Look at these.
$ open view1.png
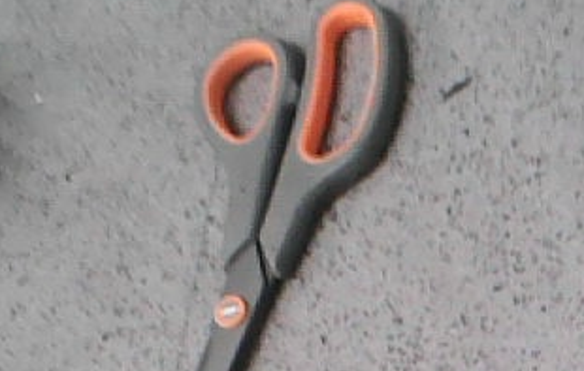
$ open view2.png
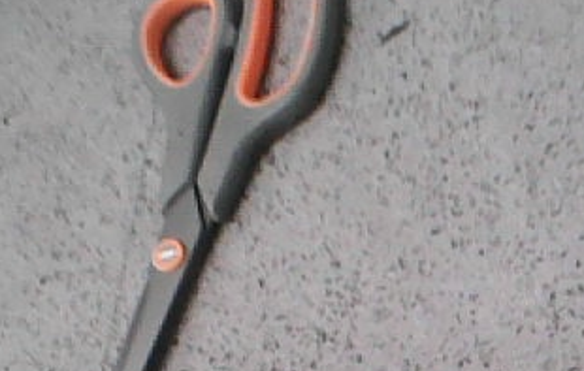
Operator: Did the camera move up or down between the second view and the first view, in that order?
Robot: up
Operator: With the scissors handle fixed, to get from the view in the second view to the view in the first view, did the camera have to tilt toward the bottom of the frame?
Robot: no
